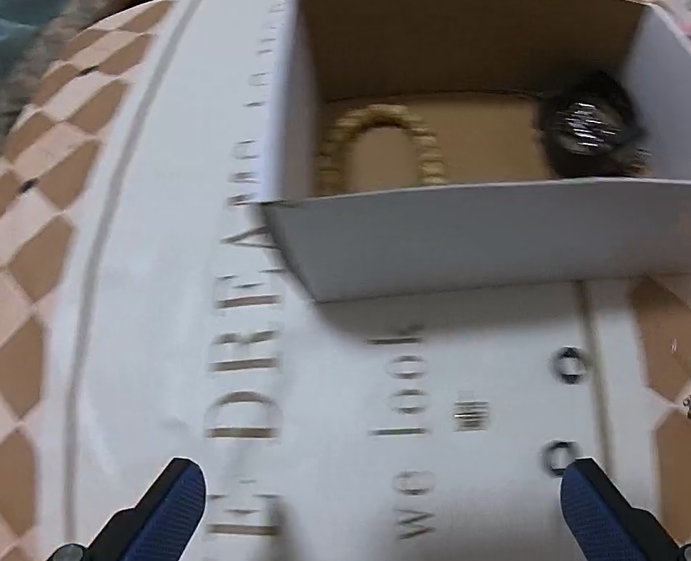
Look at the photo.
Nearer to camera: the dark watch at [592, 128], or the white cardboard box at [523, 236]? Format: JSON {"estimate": "white cardboard box"}
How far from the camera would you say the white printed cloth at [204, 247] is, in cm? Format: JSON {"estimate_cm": 19.7}
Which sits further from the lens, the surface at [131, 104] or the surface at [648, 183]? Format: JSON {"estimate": "surface at [131, 104]"}
